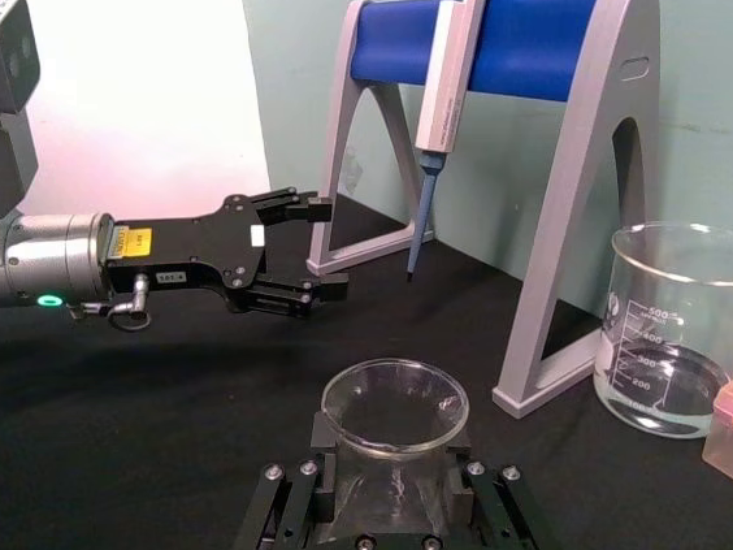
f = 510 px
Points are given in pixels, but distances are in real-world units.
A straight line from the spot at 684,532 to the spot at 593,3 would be 29.4 cm long.
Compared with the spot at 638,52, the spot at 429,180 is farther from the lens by 10.2 cm.
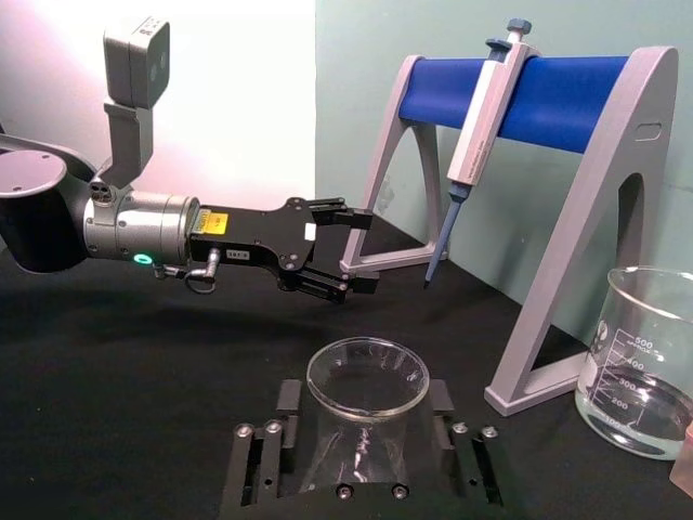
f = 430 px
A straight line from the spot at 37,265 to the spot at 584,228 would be 40.2 cm long.
